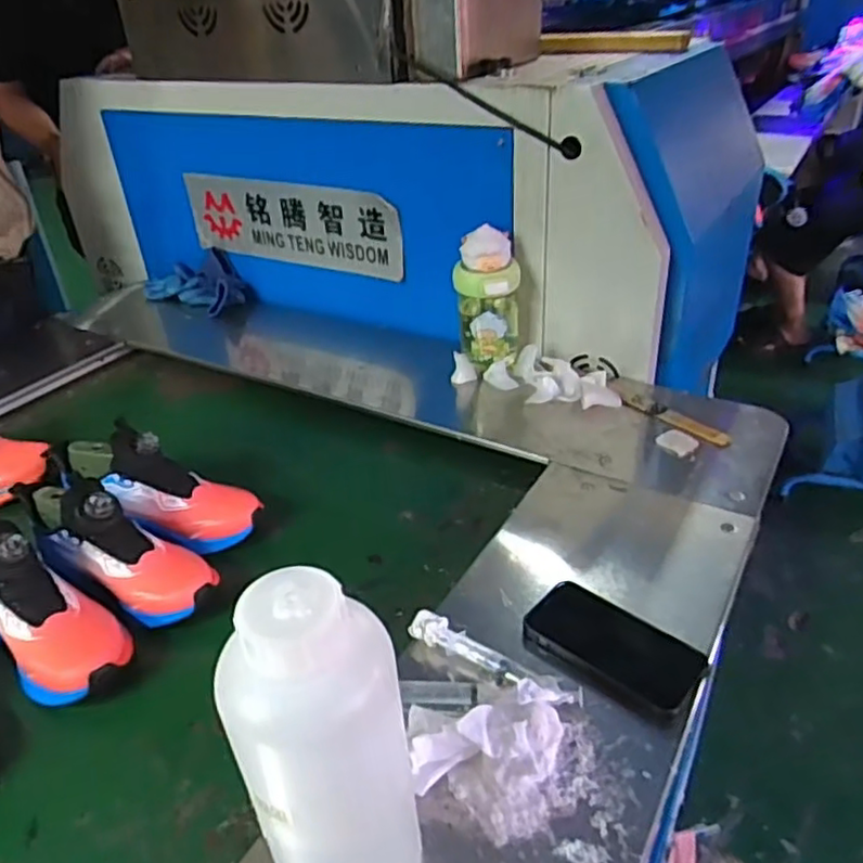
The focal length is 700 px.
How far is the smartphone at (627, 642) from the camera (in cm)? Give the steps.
Opposite edges: (533, 606), (693, 693)
True size across the line of sight ≈ 15.8 cm
Apparent size = sqrt((693 - 533)^2 + (693 - 606)^2) = 182 px
Distance = focal length * true size / apparent size = 700 * 15.8 / 182 = 60.8 cm
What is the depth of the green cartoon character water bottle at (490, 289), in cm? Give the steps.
Opposite edges: (480, 225), (499, 361)
True size across the line of sight ≈ 19.5 cm
Apparent size = sqrt((499 - 480)^2 + (361 - 225)^2) = 137 px
Distance = focal length * true size / apparent size = 700 * 19.5 / 137 = 99.6 cm
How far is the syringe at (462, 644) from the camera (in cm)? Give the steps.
Opposite edges: (417, 612), (534, 677)
True size across the line of sight ≈ 11.7 cm
Apparent size = sqrt((534 - 417)^2 + (677 - 612)^2) = 134 px
Distance = focal length * true size / apparent size = 700 * 11.7 / 134 = 61.1 cm
